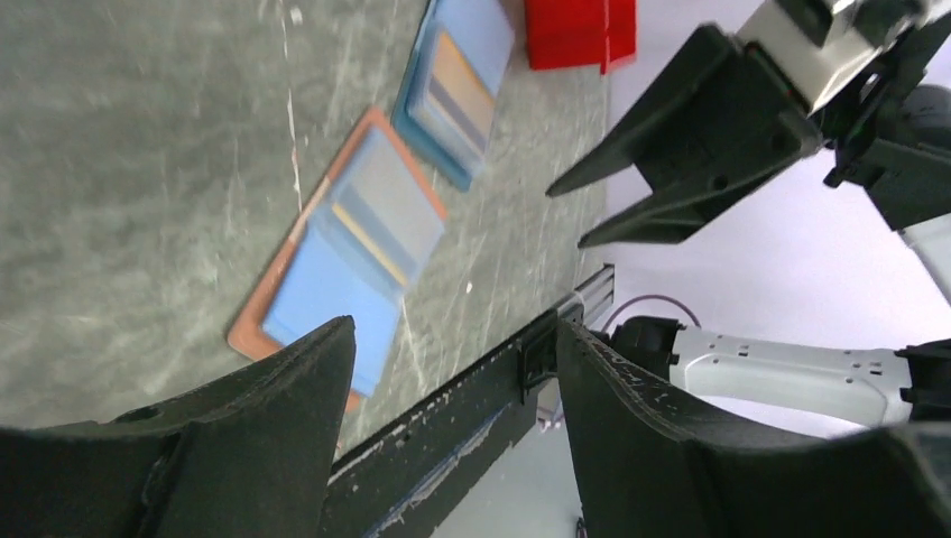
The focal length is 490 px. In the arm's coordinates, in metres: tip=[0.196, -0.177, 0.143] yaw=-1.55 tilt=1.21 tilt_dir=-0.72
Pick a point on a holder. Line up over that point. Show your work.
Holder: pixel (348, 252)
Going straight down, the gripper lands at: (199, 289)
Error right in the image ≈ 0.080 m
Error up in the image ≈ 0.011 m
Image right, in the arm's axes = (cos(yaw), sin(yaw)) = (cos(-1.55), sin(-1.55)) = (0.021, -1.000)
Image up, in the arm's axes = (-sin(yaw), cos(yaw)) = (1.000, 0.021)
Move = error right × image right + error up × image up = 0.080 × (0.021, -1.000) + 0.011 × (1.000, 0.021) = (0.013, -0.080) m
New position = tip + move = (0.196, -0.177) + (0.013, -0.080) = (0.209, -0.257) m
Distance to move = √(0.013² + (-0.080)²) = 0.081 m
Lined up to begin with (within 0.02 m)? 0.081 ≥ 0.02, so no
